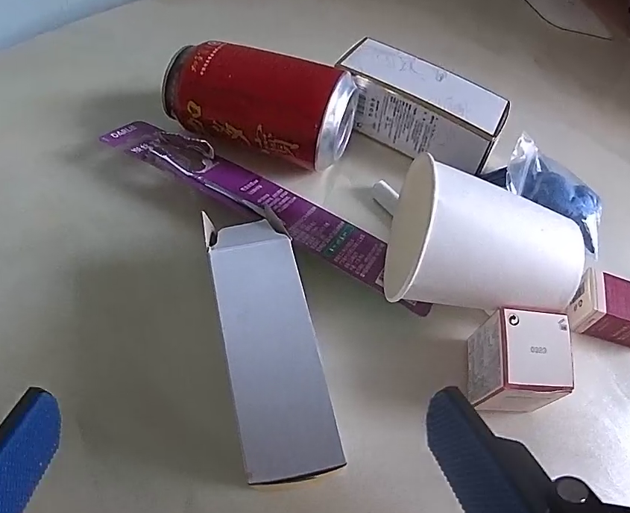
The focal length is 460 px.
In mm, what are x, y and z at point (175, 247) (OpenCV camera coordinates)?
(-78, -5, 251)

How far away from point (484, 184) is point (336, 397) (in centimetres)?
12.0

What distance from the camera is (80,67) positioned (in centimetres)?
33.8

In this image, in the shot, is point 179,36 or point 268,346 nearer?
point 268,346

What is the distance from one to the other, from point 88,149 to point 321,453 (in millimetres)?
256

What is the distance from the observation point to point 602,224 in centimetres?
28.9

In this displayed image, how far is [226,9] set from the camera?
39.3cm

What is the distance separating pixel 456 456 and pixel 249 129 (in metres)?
0.20

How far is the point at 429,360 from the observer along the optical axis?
0.751 feet

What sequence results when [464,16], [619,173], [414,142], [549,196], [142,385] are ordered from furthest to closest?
[464,16]
[619,173]
[414,142]
[549,196]
[142,385]

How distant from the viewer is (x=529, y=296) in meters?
0.19

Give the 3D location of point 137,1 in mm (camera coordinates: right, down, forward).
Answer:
(-178, -276, 412)

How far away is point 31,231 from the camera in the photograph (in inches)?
9.80

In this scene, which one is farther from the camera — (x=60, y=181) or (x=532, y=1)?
(x=532, y=1)

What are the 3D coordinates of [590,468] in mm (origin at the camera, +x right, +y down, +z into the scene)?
(157, 112, 202)

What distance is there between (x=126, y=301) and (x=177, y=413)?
68mm

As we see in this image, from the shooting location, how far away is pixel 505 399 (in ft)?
0.63

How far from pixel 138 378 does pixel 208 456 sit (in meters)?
0.05

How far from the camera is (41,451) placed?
0.290 feet

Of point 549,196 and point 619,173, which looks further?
point 619,173

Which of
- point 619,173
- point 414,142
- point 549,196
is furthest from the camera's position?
point 619,173

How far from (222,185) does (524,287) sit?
0.552 ft

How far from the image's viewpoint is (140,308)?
230 millimetres
